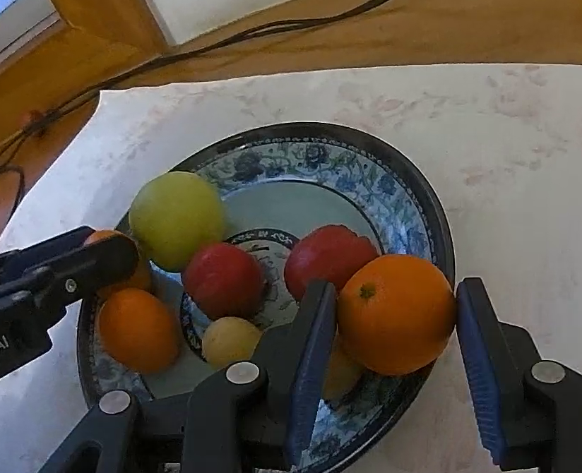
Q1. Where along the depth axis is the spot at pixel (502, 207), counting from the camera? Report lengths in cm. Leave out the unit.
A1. 16.4

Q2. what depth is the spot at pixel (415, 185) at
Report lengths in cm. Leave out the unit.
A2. 16.7

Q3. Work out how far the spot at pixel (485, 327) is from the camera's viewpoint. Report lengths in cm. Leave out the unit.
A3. 9.0

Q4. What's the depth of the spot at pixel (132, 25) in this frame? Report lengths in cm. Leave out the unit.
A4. 39.2

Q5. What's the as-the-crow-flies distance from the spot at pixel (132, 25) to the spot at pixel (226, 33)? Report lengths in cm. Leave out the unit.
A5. 10.4

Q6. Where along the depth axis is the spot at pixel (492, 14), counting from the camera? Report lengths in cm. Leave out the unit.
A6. 25.7

